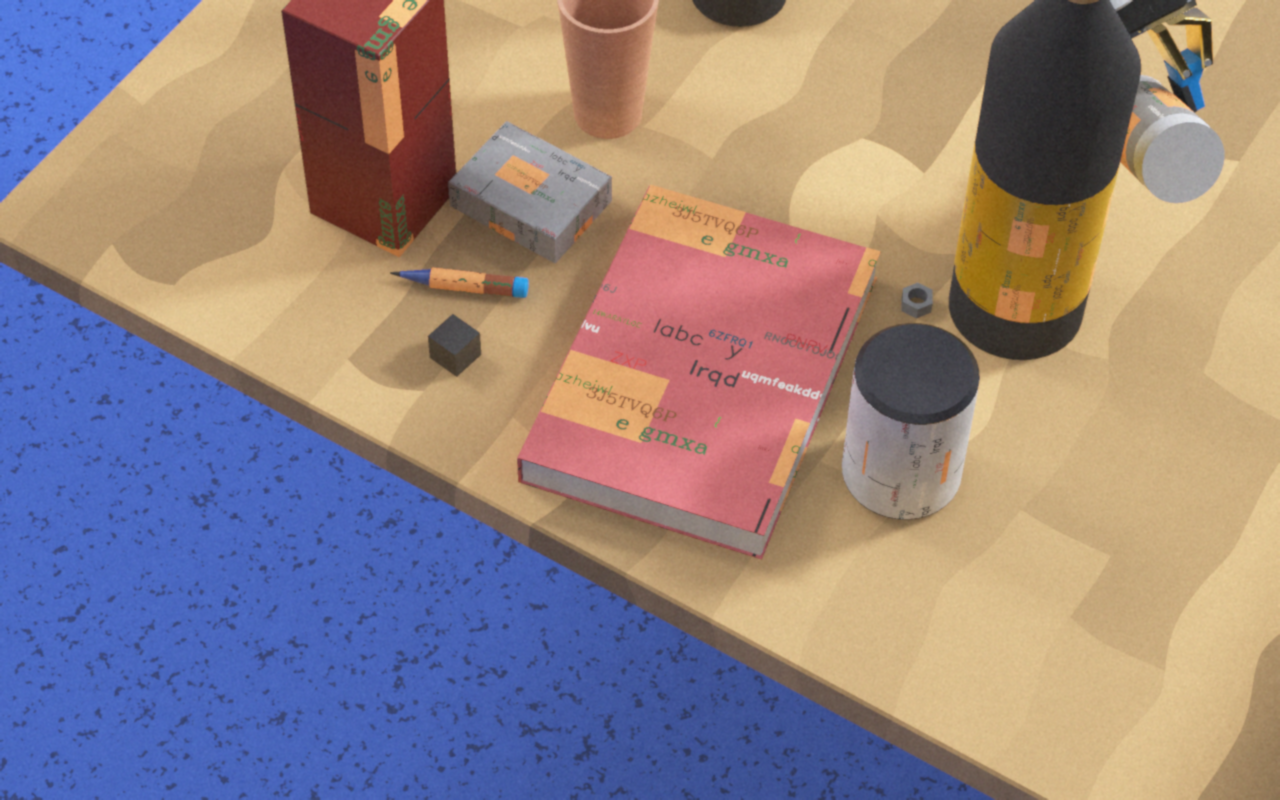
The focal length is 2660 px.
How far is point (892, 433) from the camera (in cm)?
156.2
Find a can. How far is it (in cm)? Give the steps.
Location: (909, 420)
Opposite edges: (896, 518), (924, 324)
Span in pixels = sqrt((924 - 896)^2 + (518 - 324)^2) = 196 px
True span ≈ 12.5 cm
Depth = focal length * true span / span in pixels = 2660 * 12.5 / 196 = 169.6 cm
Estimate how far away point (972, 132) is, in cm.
182.1
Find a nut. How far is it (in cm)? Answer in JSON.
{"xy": [917, 293], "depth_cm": 173.3}
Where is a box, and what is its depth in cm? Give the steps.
Location: (530, 191)
Opposite edges: (471, 158), (590, 224)
Span in pixels = sqrt((590 - 471)^2 + (224 - 158)^2) = 136 px
True span ≈ 9.1 cm
Depth = focal length * true span / span in pixels = 2660 * 9.1 / 136 = 178.0 cm
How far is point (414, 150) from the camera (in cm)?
169.9
